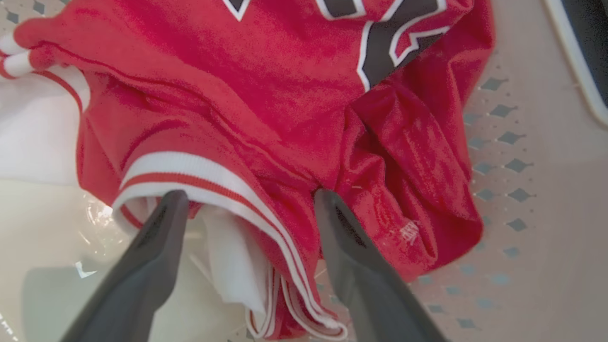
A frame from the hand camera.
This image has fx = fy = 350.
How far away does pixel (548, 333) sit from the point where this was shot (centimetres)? 12.5 cm
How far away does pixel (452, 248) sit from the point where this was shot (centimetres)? 16.6 cm
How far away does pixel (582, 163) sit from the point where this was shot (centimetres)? 13.4 cm
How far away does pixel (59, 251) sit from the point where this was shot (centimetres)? 17.4 cm
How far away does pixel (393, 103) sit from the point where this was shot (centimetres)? 15.9 cm
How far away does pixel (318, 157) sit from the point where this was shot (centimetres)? 14.4 cm
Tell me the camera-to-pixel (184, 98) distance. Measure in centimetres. 12.1 cm
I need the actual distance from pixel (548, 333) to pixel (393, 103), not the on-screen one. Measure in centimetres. 10.3 cm
